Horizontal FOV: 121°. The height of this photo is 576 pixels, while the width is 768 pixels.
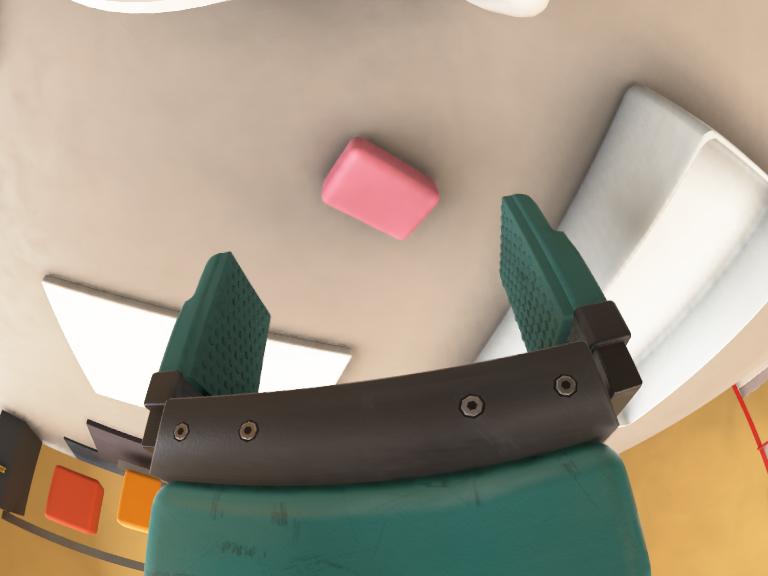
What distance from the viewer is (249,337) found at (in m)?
0.126

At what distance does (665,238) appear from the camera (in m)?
0.190

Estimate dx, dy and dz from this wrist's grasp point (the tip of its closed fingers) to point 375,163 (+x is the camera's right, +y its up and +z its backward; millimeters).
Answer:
(1, 40, -6)

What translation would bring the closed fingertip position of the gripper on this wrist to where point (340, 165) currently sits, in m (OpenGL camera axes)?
(-0.013, 0.040, -0.009)

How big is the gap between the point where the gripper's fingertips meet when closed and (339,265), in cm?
7.1

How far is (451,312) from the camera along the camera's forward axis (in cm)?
23.4

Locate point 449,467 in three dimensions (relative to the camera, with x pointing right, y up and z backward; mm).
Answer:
(11, -29, -54)

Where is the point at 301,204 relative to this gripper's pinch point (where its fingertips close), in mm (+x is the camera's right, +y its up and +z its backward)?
(-35, 31, -38)

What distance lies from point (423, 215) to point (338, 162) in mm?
43

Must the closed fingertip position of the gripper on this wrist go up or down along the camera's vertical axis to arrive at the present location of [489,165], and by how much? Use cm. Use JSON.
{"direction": "up", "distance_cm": 4.8}

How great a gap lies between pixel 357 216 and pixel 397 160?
0.030m

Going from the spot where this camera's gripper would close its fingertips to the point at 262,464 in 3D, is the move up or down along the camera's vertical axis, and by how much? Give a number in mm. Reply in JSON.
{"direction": "down", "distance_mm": 42}

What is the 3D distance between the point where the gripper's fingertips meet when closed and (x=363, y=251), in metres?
0.063

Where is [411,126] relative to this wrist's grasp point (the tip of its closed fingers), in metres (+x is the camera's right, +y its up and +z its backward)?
(0.016, 0.059, -0.012)

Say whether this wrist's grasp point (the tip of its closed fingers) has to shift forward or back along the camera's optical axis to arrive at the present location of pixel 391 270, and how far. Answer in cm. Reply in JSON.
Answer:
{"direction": "forward", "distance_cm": 7.3}

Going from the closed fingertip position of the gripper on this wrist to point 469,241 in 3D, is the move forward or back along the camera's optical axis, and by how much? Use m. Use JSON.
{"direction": "forward", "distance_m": 0.060}

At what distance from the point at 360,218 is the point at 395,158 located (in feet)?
0.099

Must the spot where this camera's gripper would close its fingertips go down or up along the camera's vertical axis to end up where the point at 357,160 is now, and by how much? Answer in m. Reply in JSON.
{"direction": "up", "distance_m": 0.040}

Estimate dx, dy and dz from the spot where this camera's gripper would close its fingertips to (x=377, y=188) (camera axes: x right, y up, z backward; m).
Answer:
(0.002, 0.031, -0.014)

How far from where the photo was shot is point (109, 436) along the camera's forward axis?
0.395 metres
